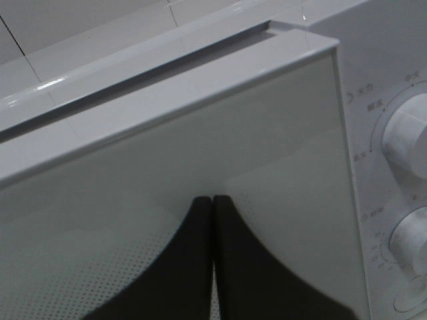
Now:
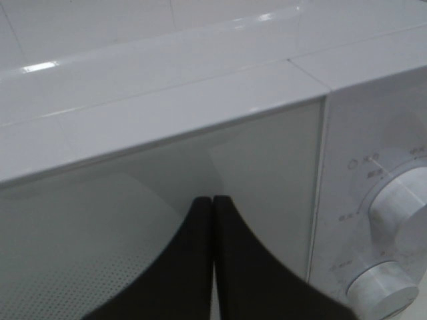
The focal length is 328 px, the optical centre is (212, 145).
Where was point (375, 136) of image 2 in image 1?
[362, 67]
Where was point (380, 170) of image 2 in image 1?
[379, 101]
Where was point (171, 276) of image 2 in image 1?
on the gripper
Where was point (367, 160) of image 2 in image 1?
[362, 92]
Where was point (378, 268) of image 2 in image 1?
[414, 214]
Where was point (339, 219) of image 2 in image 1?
[354, 160]
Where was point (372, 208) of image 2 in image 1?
[384, 143]
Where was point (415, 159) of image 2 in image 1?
[411, 86]
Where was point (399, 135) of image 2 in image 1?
[386, 63]
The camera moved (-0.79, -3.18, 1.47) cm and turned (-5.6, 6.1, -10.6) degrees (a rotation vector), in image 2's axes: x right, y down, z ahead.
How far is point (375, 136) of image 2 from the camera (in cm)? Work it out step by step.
Same point in image 1: (362, 67)
Lens distortion: small
Without the rotation = (362, 67) rotated by (5.6, -6.1, 10.6) degrees = (339, 62)
Disparity in y = 62 - 136 = -74 px
Pixels from centre = 62 - 145 = -83 px
Depth = (focal length * move down - pixels from centre * move ahead) / disparity = (328 * (-3.18) - (-83) * 1.47) / (-74) = (-1043.04 - (-122.01)) / (-74) = -921.03 / (-74) = 12.4 cm
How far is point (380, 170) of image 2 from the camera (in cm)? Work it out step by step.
Same point in image 1: (379, 101)
Lens distortion: small
Without the rotation = (379, 101) rotated by (5.6, -6.1, 10.6) degrees = (347, 98)
Disparity in y = 98 - 170 = -72 px
Pixels from centre = 98 - 145 = -47 px
Depth = (focal length * move down - pixels from centre * move ahead) / disparity = (328 * (-3.18) - (-47) * 1.47) / (-72) = (-1043.04 - (-69.09)) / (-72) = -973.95 / (-72) = 13.5 cm
